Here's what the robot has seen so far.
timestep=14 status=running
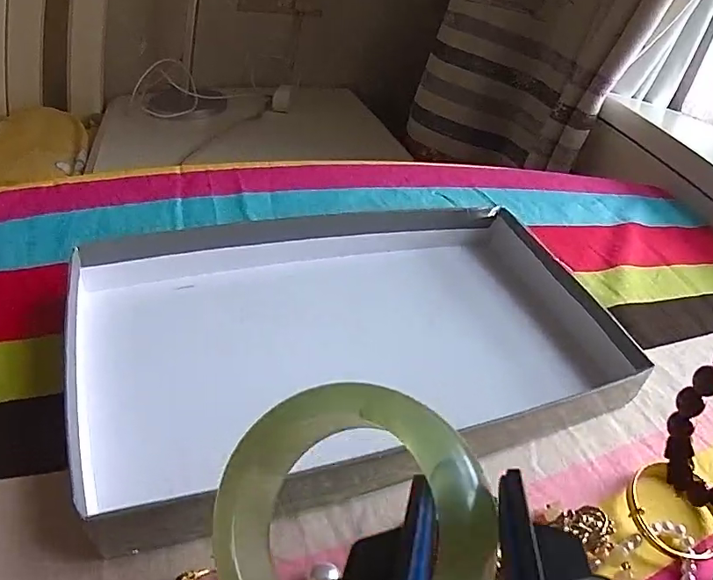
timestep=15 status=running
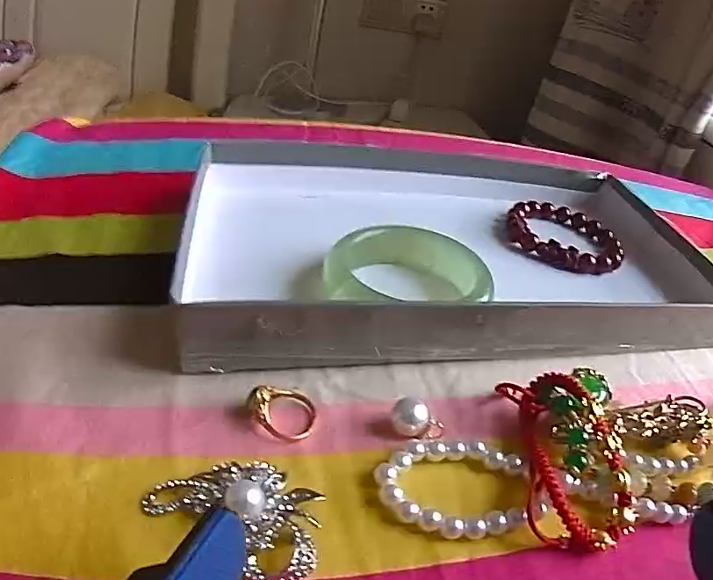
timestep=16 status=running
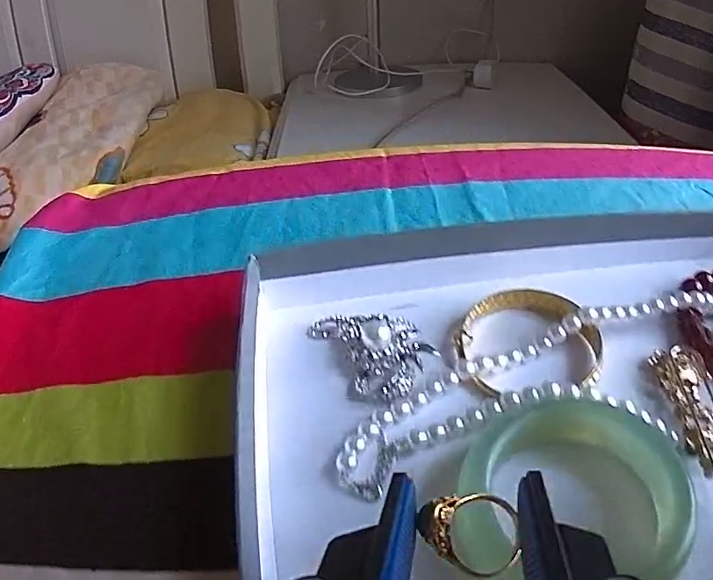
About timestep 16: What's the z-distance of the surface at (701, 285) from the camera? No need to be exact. ~218 mm.
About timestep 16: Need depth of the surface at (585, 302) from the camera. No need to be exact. ~229 mm.
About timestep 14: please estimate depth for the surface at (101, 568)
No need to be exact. ~173 mm.
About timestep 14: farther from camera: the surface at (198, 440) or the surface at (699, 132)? The surface at (699, 132).
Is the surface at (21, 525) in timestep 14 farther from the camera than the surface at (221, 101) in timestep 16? No.
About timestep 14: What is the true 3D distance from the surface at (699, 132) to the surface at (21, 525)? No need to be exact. ~881 mm.
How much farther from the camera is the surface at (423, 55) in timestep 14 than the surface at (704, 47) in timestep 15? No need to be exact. 532 mm.
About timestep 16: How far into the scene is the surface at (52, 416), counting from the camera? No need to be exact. ~212 mm.
